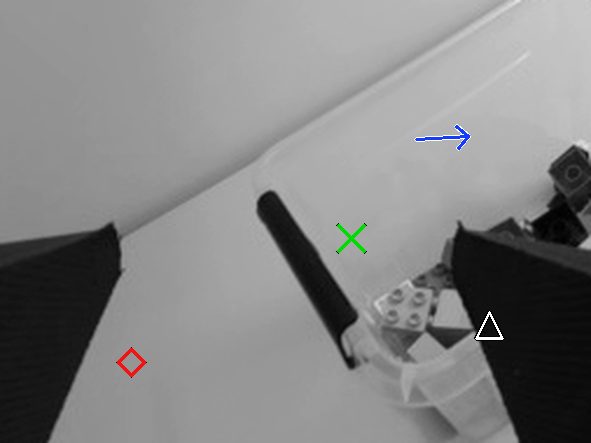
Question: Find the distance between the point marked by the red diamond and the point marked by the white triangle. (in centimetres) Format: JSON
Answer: {"result_cm": 45.2}

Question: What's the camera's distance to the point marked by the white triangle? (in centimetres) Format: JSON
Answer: {"result_cm": 10.3}

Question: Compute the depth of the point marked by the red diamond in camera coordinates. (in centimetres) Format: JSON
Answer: {"result_cm": 49.2}

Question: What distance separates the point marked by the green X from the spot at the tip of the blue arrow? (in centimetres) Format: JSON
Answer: {"result_cm": 11.1}

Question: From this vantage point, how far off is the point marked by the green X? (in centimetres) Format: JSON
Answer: {"result_cm": 36.2}

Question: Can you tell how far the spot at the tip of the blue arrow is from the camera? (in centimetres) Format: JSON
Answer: {"result_cm": 36.3}

